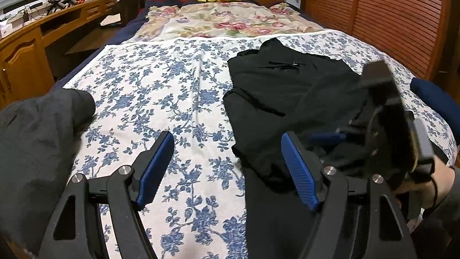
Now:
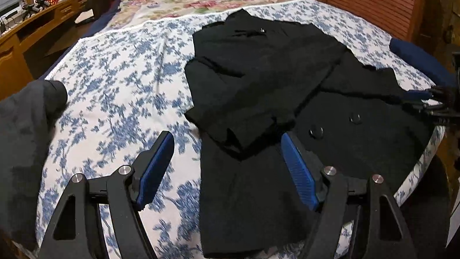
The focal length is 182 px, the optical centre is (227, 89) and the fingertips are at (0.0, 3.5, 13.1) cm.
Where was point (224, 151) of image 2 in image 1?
[267, 186]
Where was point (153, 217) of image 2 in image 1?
[202, 249]
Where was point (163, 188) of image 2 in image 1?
[209, 222]
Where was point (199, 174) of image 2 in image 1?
[244, 210]
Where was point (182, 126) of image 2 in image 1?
[224, 162]
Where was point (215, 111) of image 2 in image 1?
[258, 149]
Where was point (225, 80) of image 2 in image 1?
[263, 116]
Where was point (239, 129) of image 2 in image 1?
[282, 162]
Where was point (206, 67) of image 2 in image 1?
[243, 100]
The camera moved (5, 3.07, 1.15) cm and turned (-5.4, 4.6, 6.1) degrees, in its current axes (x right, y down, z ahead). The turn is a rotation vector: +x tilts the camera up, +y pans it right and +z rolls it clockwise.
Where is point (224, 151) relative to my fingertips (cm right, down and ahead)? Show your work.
Match in image 1: (267, 186)
Lens distortion: too large to triangulate
Depth by eye ≈ 20.0 cm
Right of the camera ≈ -0.4 cm
Down from the camera ≈ 7.1 cm
From the fingertips = (right, down, depth) − fingertips = (-0.4, 7.1, 20.0) − (0.0, 3.5, 13.1) = (-0.4, 3.6, 6.9) cm
Would closing now pinch that exact spot? no
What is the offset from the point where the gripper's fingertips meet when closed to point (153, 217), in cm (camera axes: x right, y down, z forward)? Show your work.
Match in image 1: (202, 249)
Lens distortion: too large to triangulate
Depth by eye ≈ 13.3 cm
Right of the camera ≈ -7.2 cm
Down from the camera ≈ 12.5 cm
From the fingertips = (right, down, depth) − fingertips = (-7.2, 12.5, 13.3) − (0.0, 3.5, 13.1) = (-7.2, 9.0, 0.2) cm
Would closing now pinch that exact spot? no
